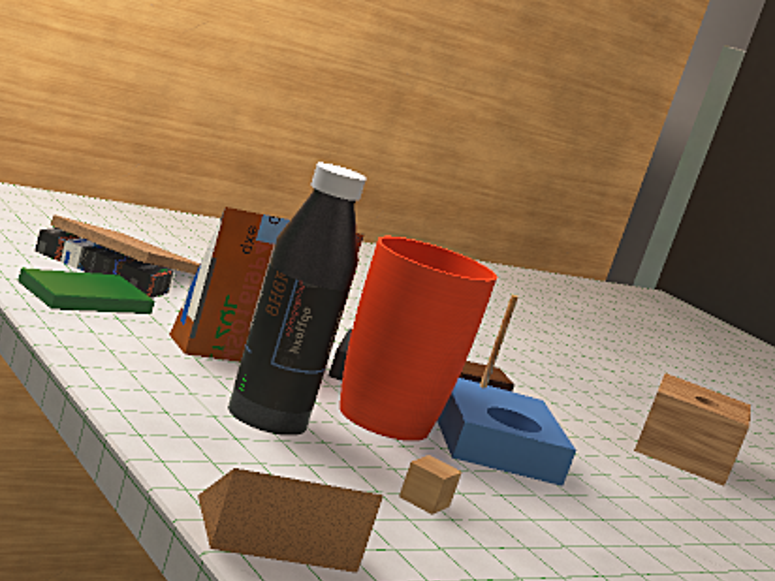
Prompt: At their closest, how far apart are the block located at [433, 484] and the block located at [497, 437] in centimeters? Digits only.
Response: 7.5

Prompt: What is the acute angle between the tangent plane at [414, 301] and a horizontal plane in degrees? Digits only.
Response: 89

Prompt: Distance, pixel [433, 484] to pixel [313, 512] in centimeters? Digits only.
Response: 12.8

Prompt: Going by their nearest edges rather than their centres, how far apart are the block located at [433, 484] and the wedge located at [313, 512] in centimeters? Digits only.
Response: 6.7

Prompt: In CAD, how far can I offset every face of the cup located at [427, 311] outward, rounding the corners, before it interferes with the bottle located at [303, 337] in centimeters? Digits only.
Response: 3.0

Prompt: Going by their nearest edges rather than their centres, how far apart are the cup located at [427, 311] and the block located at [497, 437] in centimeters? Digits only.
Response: 0.6

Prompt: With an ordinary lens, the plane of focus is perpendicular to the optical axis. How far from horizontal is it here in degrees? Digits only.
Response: 77

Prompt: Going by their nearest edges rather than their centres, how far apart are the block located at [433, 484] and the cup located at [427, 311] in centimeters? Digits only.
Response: 7.1

